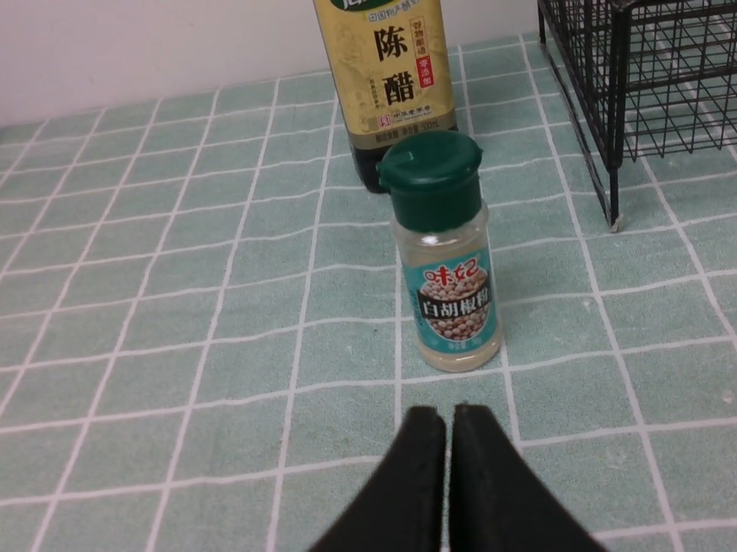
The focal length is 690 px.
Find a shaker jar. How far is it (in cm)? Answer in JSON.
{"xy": [449, 254], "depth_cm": 26.6}
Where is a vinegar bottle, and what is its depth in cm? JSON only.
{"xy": [391, 69], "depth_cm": 36.9}
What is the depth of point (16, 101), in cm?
56.6
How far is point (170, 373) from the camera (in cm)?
33.1
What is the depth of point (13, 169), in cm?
51.0
